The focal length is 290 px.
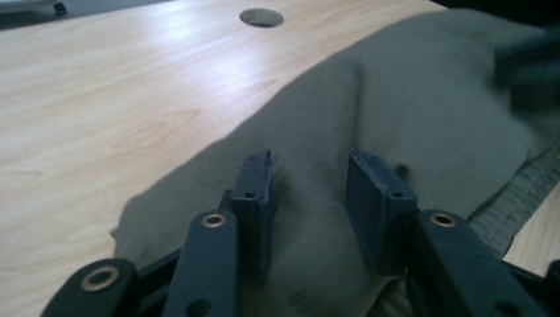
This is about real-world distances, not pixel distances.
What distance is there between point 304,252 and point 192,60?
0.215 metres

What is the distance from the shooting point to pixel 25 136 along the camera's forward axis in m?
0.178

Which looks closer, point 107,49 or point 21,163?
point 21,163

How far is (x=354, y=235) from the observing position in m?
0.097

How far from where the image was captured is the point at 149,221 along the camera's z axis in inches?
4.79

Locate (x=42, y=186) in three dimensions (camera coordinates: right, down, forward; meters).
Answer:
(-0.131, 0.016, 0.156)

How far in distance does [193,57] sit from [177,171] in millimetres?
133

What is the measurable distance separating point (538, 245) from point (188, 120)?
229mm

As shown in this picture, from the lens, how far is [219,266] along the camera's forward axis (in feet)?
0.187

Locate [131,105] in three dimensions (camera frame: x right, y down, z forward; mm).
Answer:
(-108, -39, 206)

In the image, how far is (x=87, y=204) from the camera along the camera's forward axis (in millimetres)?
152

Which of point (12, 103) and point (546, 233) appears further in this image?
point (12, 103)

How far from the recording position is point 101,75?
0.224 m

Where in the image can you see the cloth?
(428, 99)

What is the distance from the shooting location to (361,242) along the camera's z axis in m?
0.091

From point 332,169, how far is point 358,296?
60mm

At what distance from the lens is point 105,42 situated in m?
0.257
